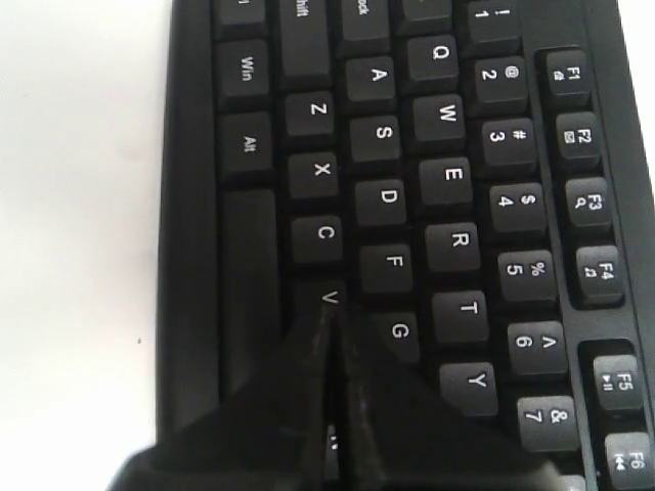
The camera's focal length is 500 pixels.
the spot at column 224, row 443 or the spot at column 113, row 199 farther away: spot at column 113, row 199
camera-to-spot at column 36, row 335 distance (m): 0.17
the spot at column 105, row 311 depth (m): 0.17
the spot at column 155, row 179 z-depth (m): 0.17
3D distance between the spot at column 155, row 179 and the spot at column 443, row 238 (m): 0.10
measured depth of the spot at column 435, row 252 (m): 0.14
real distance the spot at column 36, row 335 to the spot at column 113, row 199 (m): 0.05
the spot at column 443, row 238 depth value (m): 0.14
